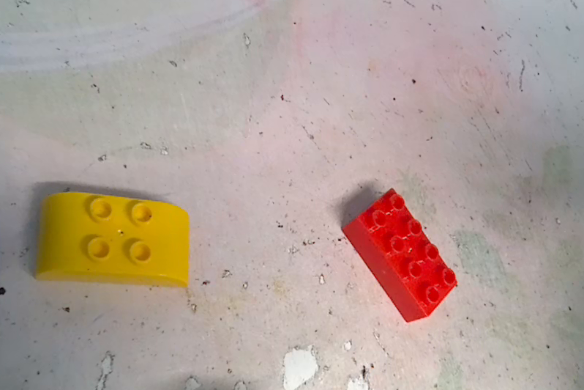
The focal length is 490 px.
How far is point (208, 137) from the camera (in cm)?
25.7
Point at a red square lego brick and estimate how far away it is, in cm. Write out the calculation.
Pixel: (403, 259)
Endpoints: (368, 208), (436, 306)
Size in pixels = √((436 − 368)² + (306 − 208)²) = 119 px
Actual size ≈ 6.2 cm
Depth = focal length × actual size ÷ size in pixels = 490 × 6.2 ÷ 119 = 25.5 cm
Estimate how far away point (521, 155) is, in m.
0.362
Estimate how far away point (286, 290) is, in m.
0.255
